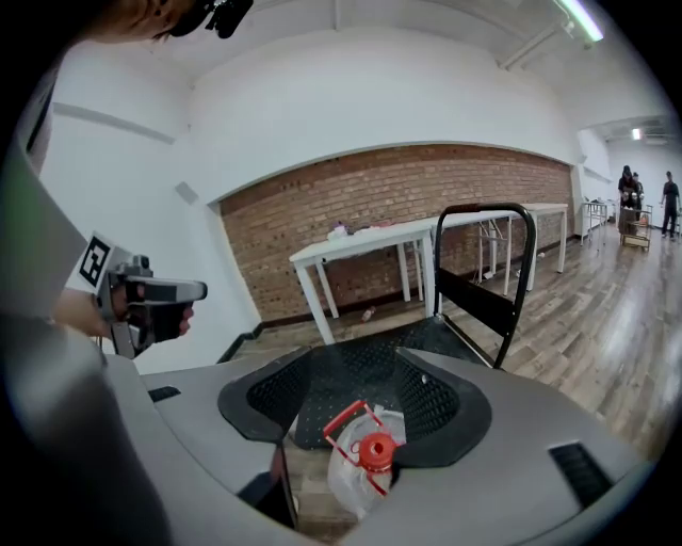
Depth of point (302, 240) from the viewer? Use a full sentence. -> From the viewpoint of this photo, point (302, 240) is 1.40m away.
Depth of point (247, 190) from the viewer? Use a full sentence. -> From the viewpoint of this photo, point (247, 190) is 1.26m away.
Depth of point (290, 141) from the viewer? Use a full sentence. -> From the viewpoint of this photo, point (290, 141) is 1.03m away.
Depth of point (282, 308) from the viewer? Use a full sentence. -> From the viewpoint of this photo, point (282, 308) is 1.61m away.
